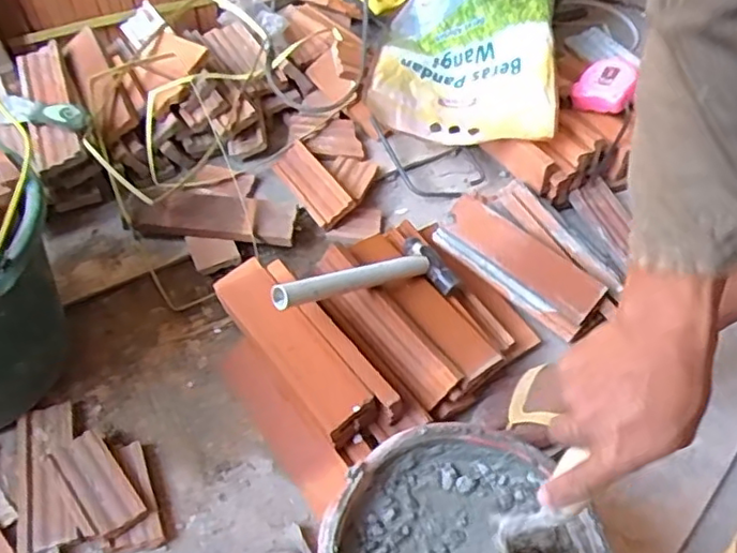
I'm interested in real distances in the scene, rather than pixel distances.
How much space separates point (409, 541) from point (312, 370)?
0.21 m

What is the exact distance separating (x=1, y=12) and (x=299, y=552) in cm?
90.7

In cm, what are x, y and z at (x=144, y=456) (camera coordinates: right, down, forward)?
(-25.4, 20.3, 75.1)

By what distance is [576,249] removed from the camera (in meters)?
0.90

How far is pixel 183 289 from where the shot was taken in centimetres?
87.3

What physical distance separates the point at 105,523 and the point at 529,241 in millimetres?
595

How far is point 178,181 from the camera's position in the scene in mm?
990

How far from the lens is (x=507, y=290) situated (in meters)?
0.87

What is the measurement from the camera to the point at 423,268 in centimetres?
81.6

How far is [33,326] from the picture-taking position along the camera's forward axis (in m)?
0.70

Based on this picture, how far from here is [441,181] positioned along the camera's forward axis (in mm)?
1026

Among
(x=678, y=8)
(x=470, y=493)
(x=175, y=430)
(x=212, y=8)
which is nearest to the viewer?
(x=678, y=8)

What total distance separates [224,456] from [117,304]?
257 mm

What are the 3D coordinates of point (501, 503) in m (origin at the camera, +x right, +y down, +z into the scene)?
(0.128, 0.217, 0.635)

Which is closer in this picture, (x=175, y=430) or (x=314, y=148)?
(x=175, y=430)

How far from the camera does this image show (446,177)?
1032 mm

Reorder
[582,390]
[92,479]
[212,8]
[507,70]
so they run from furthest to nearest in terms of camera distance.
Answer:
[212,8], [507,70], [92,479], [582,390]

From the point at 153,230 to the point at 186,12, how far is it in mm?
404

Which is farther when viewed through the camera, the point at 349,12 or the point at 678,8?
the point at 349,12

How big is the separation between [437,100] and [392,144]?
9.6 centimetres

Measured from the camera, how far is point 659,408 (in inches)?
15.62

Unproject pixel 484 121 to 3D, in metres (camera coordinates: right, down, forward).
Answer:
(0.169, -0.226, 0.967)

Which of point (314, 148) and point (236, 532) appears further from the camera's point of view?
point (314, 148)
